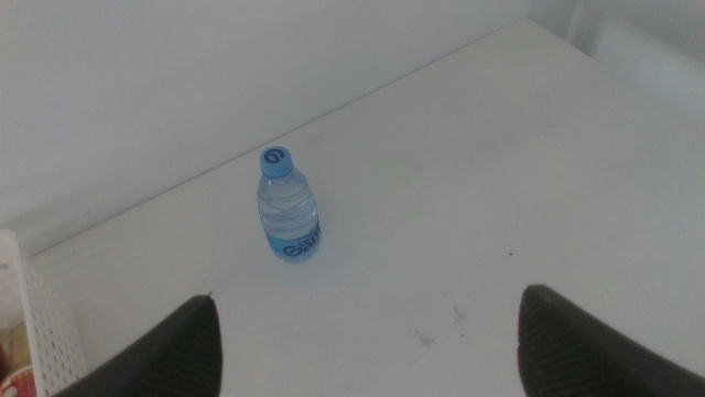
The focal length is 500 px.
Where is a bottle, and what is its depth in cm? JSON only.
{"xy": [284, 194], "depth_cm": 52.0}
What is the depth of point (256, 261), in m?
0.62
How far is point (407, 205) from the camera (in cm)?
66.1
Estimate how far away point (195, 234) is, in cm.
65.5
